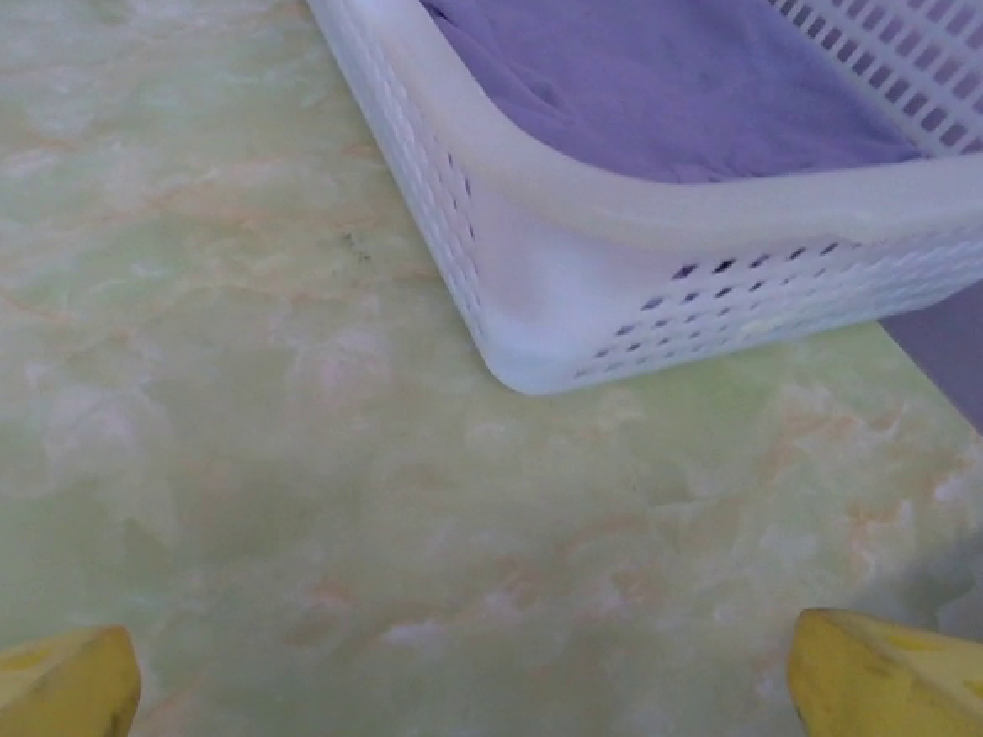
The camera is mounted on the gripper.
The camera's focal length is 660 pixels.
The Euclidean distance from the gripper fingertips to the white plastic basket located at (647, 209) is 7.4 cm.
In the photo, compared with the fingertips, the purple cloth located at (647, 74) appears higher.
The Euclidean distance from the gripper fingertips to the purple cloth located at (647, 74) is 26.6 cm.
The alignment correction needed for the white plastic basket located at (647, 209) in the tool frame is 3.0 cm right and 5.5 cm up.
